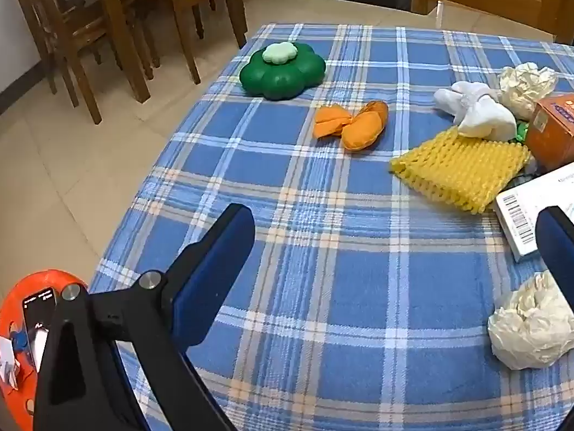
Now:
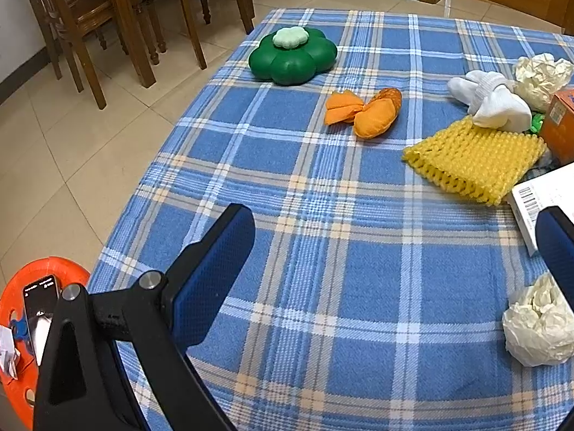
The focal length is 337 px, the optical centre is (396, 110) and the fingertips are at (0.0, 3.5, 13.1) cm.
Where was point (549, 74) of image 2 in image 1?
[533, 82]
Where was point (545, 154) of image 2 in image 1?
[530, 162]
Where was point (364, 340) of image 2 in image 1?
[353, 346]
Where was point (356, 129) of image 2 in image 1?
[344, 142]
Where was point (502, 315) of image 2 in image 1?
[488, 319]
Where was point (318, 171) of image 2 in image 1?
[308, 183]
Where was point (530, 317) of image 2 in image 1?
[515, 321]
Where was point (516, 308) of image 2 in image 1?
[501, 312]
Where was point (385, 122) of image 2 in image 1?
[372, 134]
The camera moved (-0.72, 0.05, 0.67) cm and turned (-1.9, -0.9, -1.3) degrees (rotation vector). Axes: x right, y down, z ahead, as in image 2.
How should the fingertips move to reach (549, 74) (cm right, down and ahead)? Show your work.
In image 1: (533, 82)
Lens distortion: too large to triangulate
Depth by eye ~ 26.7 cm
Right of the camera ~ 13.1 cm
Down from the camera ~ -3.1 cm
From the fingertips = (right, down, depth) - fingertips = (13.1, -3.1, 26.7) - (0.0, 3.5, 13.1) = (13.1, -6.6, 13.6) cm
Would the fingertips close on that exact spot? no
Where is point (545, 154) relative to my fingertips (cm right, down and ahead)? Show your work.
In image 1: (530, 162)
Lens distortion: too large to triangulate
Depth by eye ~ 24.6 cm
Right of the camera ~ 11.7 cm
Down from the camera ~ 3.5 cm
From the fingertips = (right, down, depth) - fingertips = (11.7, 3.5, 24.6) - (0.0, 3.5, 13.1) = (11.7, 0.0, 11.5) cm
Would the fingertips close on that exact spot? no
